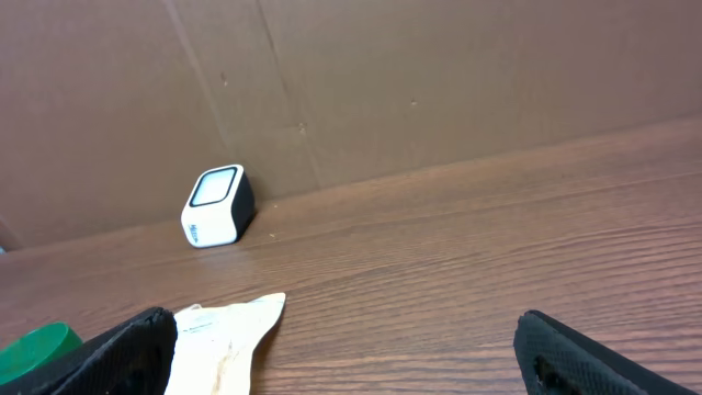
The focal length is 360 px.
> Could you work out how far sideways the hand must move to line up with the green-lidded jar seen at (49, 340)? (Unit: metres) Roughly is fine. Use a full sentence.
In the left-right direction, the green-lidded jar seen at (49, 340) is displaced from the claw by 0.26 metres left.
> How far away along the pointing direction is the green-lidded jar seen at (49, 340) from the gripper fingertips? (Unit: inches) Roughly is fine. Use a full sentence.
The approach-axis offset between the TCP and the green-lidded jar seen at (49, 340) is 6 inches.
